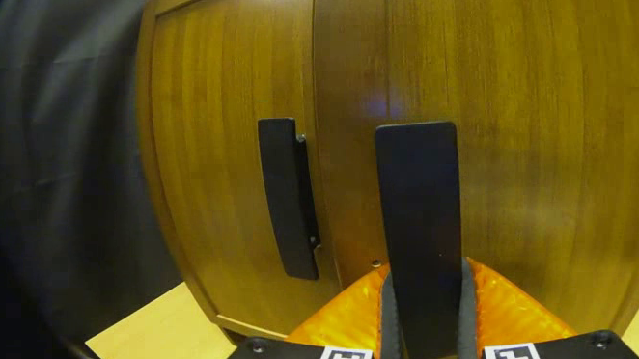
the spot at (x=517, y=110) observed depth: 0.15 meters.
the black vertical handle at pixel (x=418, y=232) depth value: 0.12 meters.
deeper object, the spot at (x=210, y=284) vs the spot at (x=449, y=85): The spot at (x=210, y=284).
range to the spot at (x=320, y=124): 0.16 meters.
